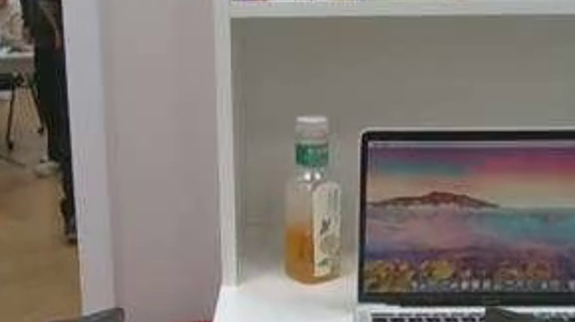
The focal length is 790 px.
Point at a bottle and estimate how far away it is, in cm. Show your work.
Pixel: (313, 197)
Edge pixels: (312, 116), (312, 283)
Span in the image = 283 - 116 = 167 px
Physical span ≈ 20.5 cm
Depth = focal length × physical span / span in the image = 790 × 20.5 / 167 = 97.0 cm
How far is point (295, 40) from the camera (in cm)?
113.5
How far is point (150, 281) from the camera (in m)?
1.232
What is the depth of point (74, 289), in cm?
285.2
